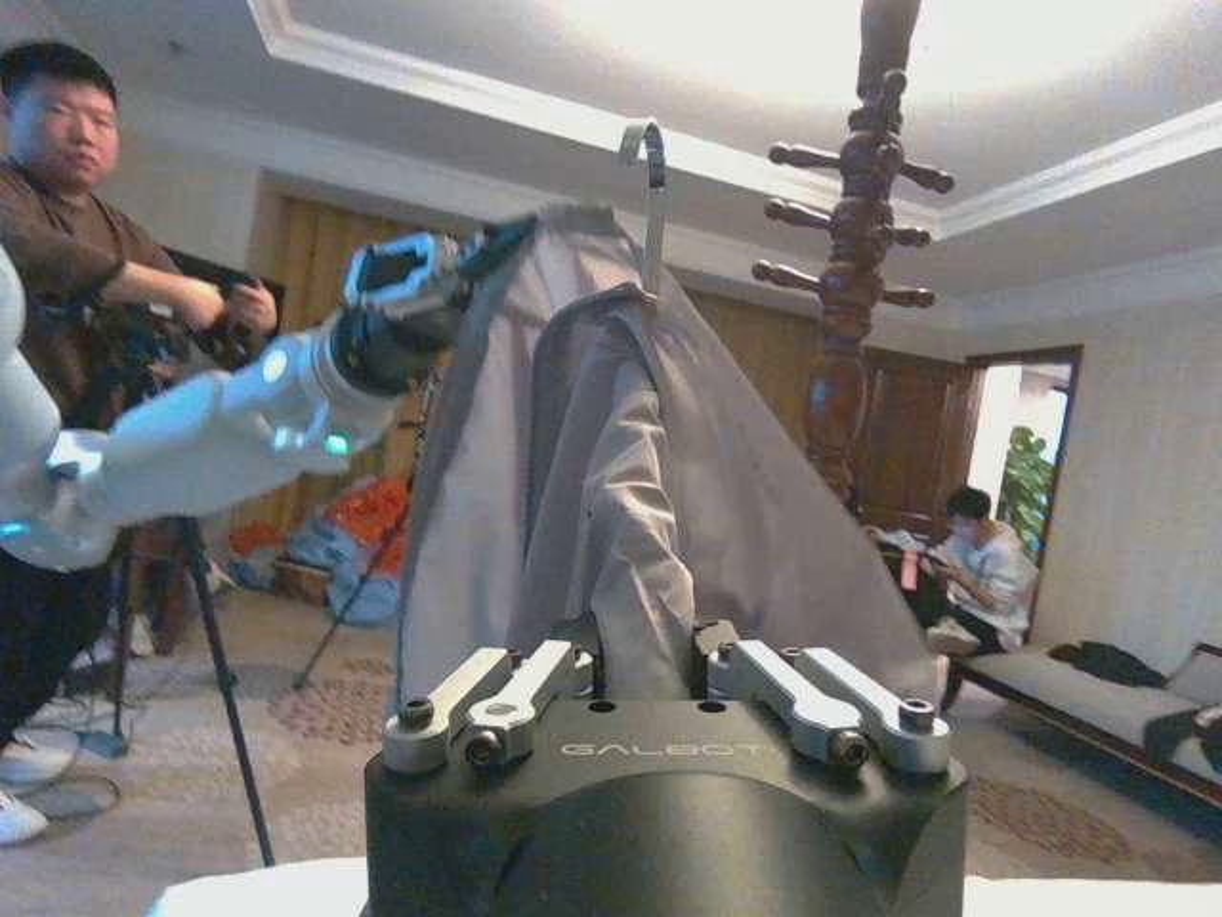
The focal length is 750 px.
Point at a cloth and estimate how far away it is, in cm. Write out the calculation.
Position in the image: (999, 564)
Edges: (967, 541), (1024, 636)
Span in the image = √((1024 − 967)² + (636 − 541)²) = 111 px
Actual span ≈ 56.9 cm
Distance from the camera = focal length × actual span / span in the image = 750 × 56.9 / 111 = 384.5 cm
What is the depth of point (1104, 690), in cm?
311.9
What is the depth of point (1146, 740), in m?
2.80
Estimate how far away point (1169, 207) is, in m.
3.23
